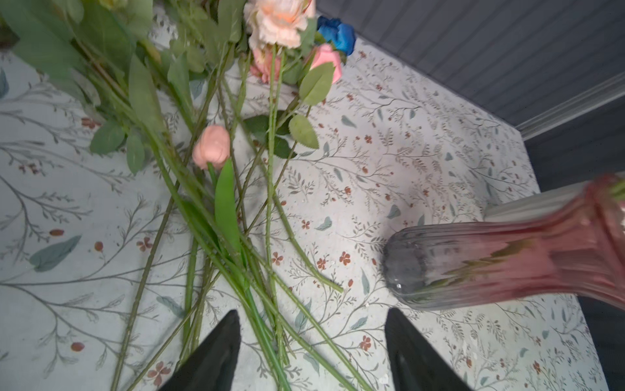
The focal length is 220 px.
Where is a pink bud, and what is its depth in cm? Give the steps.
Pixel: (211, 145)
Endpoints: (200, 168), (225, 129)
Apparent size = √((225 - 200)² + (168 - 129)²) = 46 px
Physical size ≈ 4.6 cm
Distance from the camera = focal length × physical size / apparent size = 220 × 4.6 / 46 = 22.0 cm
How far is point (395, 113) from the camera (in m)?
0.439
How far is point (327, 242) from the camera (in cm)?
28.8
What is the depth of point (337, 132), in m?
0.356
